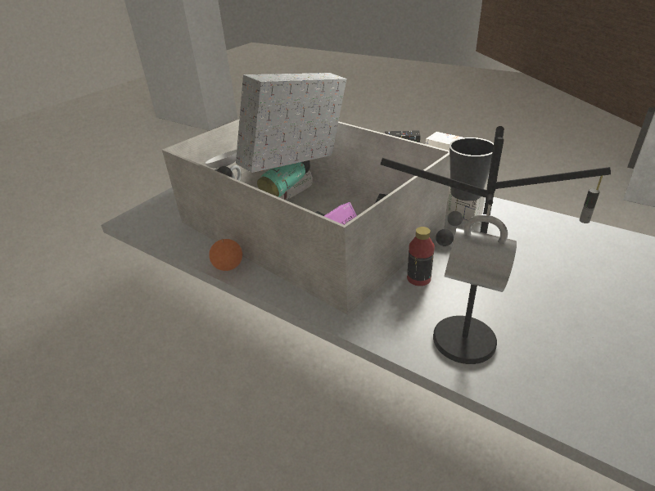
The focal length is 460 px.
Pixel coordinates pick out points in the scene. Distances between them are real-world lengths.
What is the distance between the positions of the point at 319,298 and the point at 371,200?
1.387ft

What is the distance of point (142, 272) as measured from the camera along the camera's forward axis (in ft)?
7.978

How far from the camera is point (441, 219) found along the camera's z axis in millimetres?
1168

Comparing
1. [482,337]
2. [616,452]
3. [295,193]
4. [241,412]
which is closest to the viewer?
[616,452]

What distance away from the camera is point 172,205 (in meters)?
1.378

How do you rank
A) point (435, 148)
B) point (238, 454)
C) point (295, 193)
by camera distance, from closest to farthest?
point (435, 148)
point (295, 193)
point (238, 454)

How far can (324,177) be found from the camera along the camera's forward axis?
4.620 ft

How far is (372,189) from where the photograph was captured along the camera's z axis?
51.10 inches

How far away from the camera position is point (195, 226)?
125.3 cm

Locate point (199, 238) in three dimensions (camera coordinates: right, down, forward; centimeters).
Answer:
(-34.2, -1.9, 122.8)

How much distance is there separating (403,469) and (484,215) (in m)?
1.168

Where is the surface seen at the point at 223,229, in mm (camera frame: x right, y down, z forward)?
(-259, -40, 1152)

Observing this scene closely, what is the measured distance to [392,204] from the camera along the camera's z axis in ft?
3.100

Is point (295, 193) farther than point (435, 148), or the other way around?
point (295, 193)

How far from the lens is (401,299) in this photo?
3.272ft

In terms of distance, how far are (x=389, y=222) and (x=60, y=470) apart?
4.742 ft

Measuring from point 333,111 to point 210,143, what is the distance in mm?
356

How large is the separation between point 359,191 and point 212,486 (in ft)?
3.474

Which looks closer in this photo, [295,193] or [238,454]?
[295,193]

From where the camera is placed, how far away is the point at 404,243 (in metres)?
1.050

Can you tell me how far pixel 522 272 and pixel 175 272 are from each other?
1.850 m

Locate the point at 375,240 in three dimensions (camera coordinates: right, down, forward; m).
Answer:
(0.098, -0.011, 0.942)
